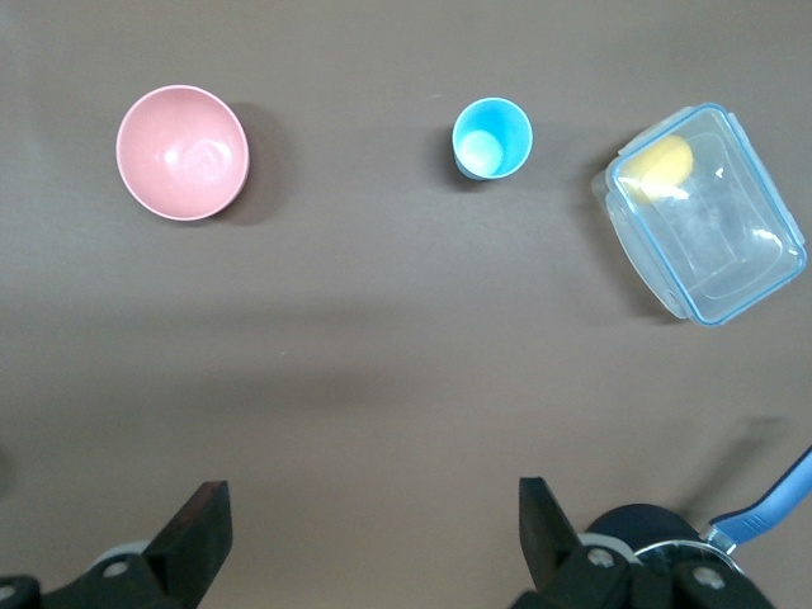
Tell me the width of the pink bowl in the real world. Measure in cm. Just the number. 13.5
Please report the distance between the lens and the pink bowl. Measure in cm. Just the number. 54.2
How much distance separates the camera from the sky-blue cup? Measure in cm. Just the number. 54.5
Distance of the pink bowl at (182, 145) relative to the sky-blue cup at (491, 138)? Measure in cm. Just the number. 34.4
